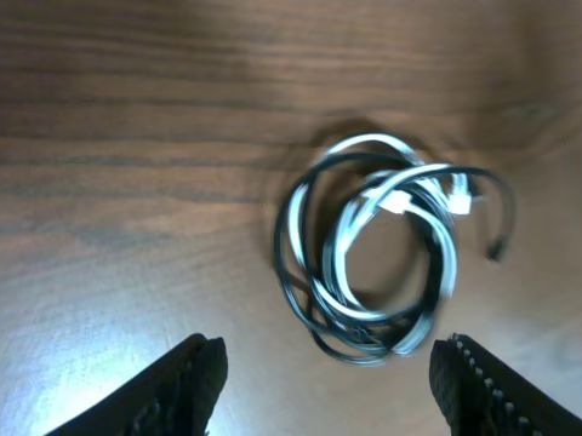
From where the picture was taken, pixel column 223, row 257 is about 0.203 m away.
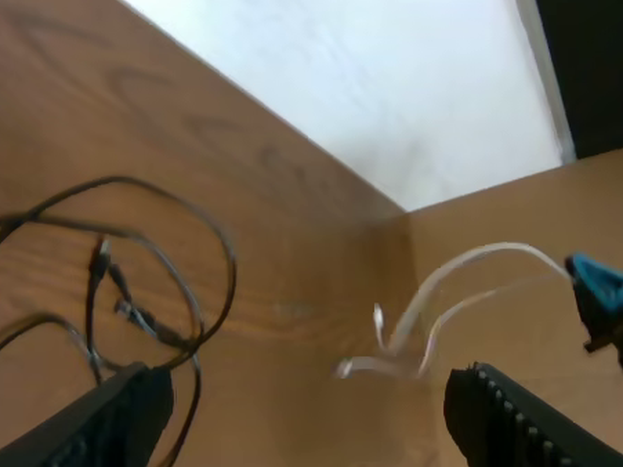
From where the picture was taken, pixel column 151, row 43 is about 0.513 m away.
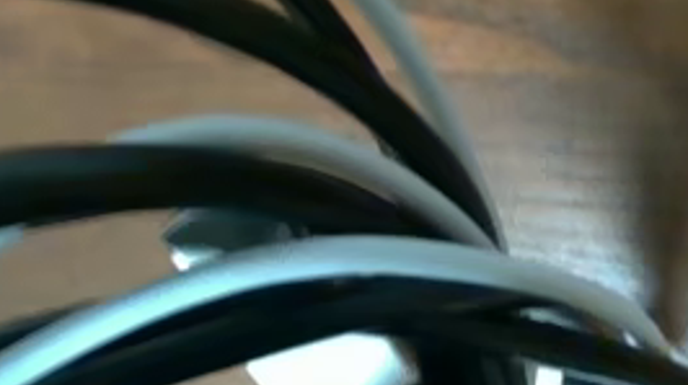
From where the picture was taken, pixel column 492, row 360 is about 0.093 m away.
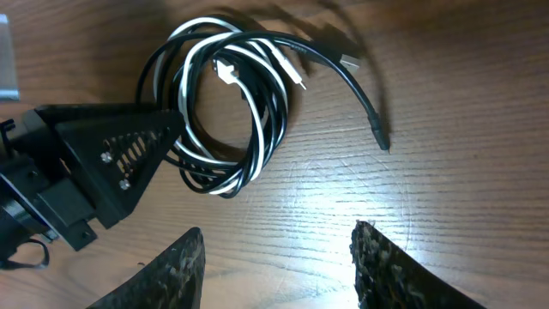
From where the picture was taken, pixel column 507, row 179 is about 0.161 m away.
